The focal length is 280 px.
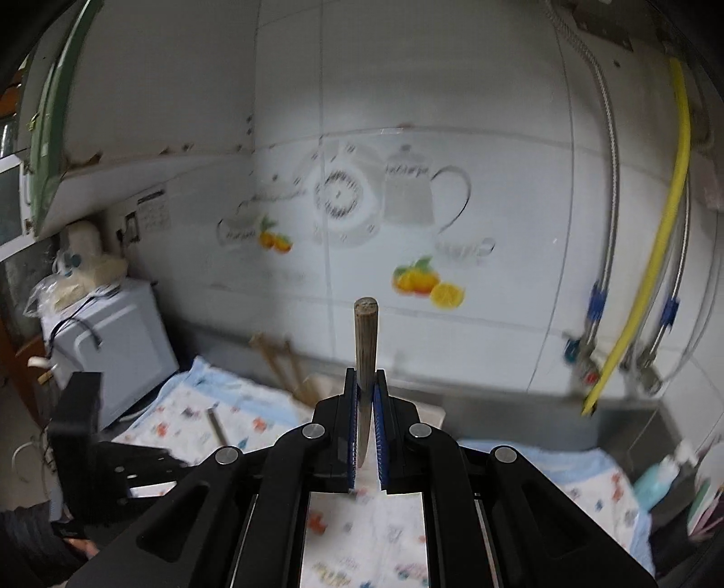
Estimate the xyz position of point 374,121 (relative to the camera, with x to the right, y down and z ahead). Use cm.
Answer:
(1.7, -23.8, 29.9)

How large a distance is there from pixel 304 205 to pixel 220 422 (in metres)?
0.432

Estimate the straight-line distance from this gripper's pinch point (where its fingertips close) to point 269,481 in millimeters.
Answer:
77

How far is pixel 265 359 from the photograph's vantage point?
12.34 inches

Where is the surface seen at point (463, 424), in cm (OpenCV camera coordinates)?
(16.7, 19.2, 40.8)

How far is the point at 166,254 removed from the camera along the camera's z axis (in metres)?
0.551

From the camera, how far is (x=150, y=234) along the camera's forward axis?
55.2cm

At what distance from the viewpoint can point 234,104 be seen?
29.9cm

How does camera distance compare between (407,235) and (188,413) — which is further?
(188,413)

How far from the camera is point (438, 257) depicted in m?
0.347

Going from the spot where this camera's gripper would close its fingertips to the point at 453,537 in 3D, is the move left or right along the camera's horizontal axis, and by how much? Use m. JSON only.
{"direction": "right", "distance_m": 0.018}

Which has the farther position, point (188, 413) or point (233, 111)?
point (188, 413)

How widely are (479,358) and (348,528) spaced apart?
1.023 feet

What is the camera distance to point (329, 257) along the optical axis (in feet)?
1.323

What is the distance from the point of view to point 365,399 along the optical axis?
0.115m

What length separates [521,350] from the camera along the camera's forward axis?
0.354 m

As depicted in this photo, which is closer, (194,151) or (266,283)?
(194,151)

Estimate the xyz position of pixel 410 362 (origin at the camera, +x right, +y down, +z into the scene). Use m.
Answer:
(0.078, 0.086, 0.429)

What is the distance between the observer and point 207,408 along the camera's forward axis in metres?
0.498

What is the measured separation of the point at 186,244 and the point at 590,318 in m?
0.735

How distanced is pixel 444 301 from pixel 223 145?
1.260ft

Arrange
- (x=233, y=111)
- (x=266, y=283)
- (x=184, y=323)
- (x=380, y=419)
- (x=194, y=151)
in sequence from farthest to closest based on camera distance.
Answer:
(x=184, y=323) → (x=266, y=283) → (x=233, y=111) → (x=194, y=151) → (x=380, y=419)

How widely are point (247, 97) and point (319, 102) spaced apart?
127 millimetres

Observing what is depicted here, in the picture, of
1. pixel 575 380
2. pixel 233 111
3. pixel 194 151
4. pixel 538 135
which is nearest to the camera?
pixel 538 135

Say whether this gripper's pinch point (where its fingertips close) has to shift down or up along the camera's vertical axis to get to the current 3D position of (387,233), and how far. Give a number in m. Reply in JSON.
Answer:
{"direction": "up", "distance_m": 0.135}

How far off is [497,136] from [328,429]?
1.130 ft

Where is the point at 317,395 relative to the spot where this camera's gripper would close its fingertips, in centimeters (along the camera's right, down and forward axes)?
(-6.6, 9.5, 26.9)
